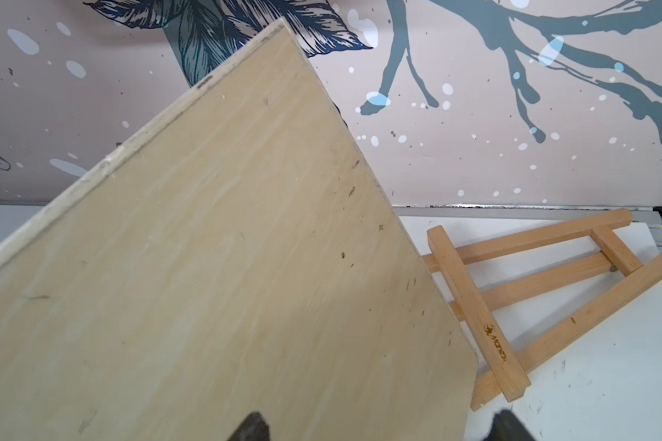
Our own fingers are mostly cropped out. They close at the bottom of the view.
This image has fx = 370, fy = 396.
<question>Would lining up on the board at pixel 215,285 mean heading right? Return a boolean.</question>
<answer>False</answer>
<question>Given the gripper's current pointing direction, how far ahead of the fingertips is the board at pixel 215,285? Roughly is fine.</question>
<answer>5 cm</answer>
